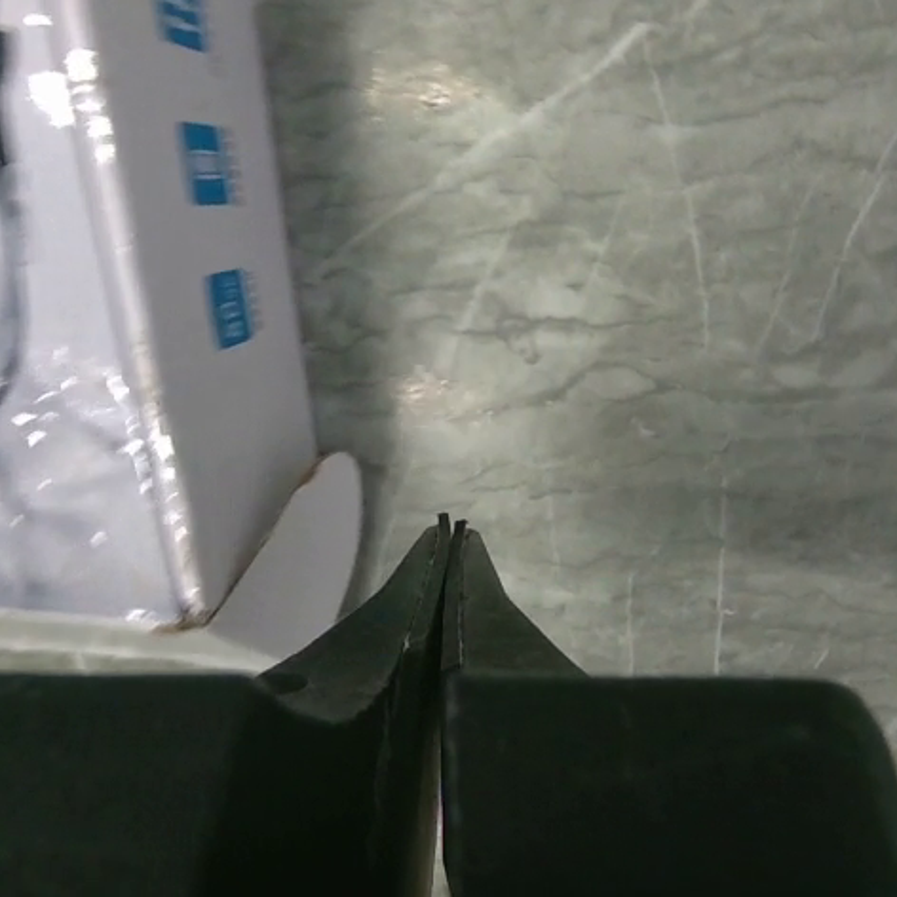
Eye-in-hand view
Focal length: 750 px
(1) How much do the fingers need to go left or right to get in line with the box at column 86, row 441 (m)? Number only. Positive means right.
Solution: -0.07
